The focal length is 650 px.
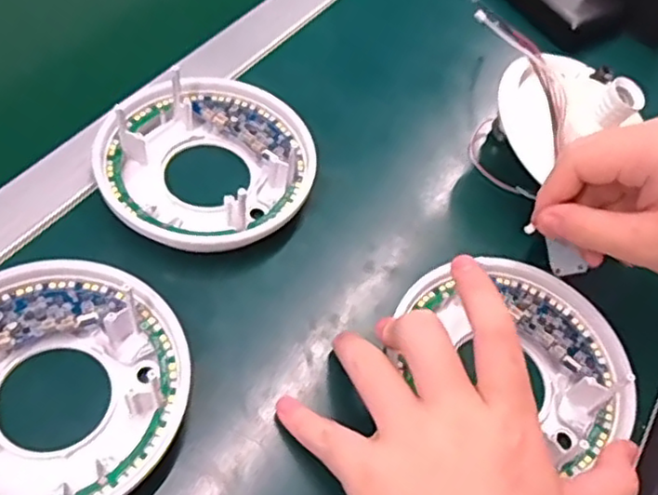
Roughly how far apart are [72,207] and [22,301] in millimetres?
64

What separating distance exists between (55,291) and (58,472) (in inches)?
3.71

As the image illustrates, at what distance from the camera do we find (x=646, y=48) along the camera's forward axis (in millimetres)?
565

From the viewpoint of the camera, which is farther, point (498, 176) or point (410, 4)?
point (410, 4)

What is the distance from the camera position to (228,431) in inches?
12.97

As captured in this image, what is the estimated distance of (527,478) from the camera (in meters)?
0.269

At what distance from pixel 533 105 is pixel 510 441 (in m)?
0.223

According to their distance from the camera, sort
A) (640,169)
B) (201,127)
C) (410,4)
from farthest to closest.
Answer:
(410,4), (201,127), (640,169)

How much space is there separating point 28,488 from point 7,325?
0.082 metres

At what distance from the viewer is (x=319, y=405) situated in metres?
0.344

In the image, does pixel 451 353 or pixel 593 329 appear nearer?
pixel 451 353

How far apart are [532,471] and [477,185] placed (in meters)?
0.223

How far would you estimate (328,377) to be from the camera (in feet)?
1.162

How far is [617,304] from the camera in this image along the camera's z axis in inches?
15.64

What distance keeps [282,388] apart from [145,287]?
90 millimetres

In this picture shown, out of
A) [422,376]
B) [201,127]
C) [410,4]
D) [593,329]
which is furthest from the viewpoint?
[410,4]

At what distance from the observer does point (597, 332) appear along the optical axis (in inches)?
14.58

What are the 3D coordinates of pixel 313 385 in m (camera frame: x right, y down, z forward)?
(-0.008, 0.075, 0.349)

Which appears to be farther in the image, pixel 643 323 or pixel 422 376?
pixel 643 323

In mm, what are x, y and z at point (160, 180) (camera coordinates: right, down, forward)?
(-106, -42, 405)

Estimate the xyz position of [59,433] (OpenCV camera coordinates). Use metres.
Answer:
(-0.130, 0.090, 0.313)

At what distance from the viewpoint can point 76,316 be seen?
0.335m

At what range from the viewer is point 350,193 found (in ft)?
1.416
